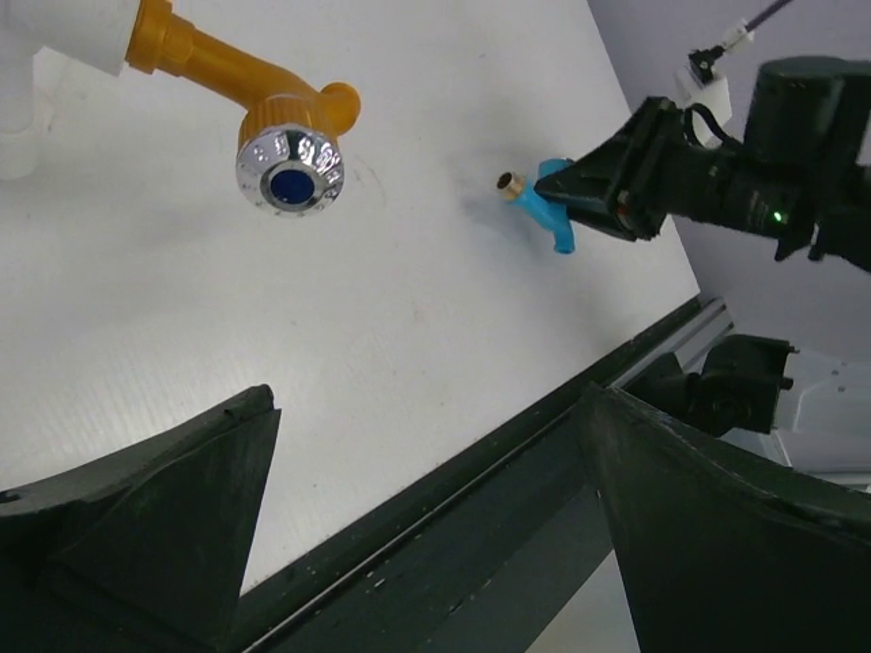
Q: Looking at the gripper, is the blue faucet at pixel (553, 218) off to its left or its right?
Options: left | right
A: right
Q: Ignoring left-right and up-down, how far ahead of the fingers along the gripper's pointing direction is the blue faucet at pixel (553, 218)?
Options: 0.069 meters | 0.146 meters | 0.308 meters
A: 0.308 meters
